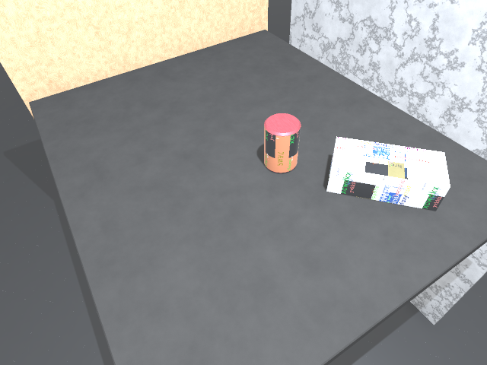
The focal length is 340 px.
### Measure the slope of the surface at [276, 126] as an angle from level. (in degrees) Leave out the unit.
0

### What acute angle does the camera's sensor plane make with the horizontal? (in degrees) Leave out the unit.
43

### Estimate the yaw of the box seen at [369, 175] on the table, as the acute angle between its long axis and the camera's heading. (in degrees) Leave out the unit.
71

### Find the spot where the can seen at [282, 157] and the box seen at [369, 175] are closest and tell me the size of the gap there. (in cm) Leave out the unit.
7

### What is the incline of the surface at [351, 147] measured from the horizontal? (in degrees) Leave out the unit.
0

